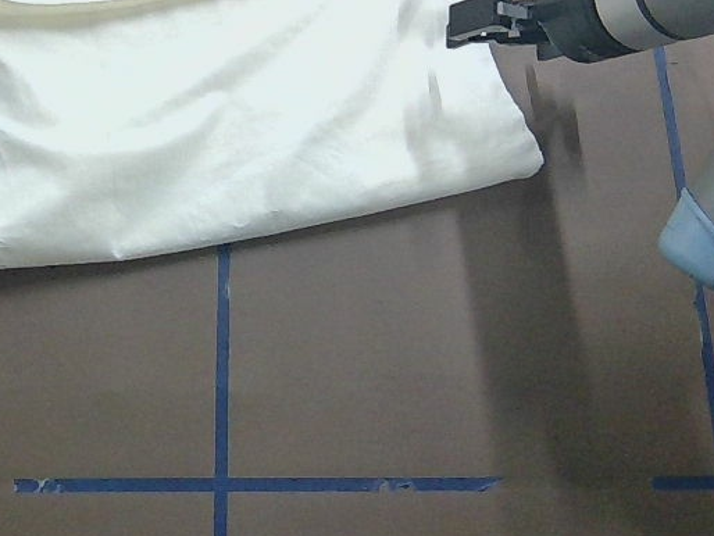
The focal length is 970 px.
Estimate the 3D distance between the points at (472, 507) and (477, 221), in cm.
23.1
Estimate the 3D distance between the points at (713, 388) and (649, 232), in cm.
13.4
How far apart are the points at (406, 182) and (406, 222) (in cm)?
3.7
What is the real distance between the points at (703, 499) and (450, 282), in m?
0.25
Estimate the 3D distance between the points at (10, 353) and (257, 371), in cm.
20.2
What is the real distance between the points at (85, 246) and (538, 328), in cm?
37.9
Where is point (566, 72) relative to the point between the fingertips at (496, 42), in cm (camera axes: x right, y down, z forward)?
7.4, 2.4, 4.0
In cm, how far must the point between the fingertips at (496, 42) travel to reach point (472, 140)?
9.2
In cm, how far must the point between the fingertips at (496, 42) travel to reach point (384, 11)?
10.4
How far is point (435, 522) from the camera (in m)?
0.75
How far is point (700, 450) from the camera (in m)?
0.77
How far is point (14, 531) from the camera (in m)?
0.74
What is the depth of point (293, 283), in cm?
81.5
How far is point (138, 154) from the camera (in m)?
0.82
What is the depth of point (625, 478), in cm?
76.5
